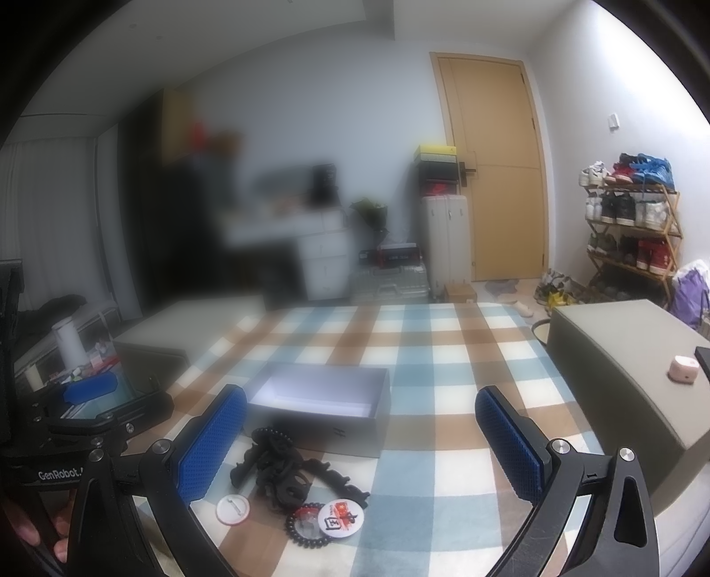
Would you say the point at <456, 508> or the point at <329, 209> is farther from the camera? point at <329, 209>
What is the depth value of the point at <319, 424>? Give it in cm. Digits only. 27.2
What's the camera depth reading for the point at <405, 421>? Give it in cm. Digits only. 32.7
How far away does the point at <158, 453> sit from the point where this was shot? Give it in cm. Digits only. 5.7
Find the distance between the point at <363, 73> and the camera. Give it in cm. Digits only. 168.0
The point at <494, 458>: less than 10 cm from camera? nope
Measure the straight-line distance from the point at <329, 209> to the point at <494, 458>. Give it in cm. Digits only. 176.0
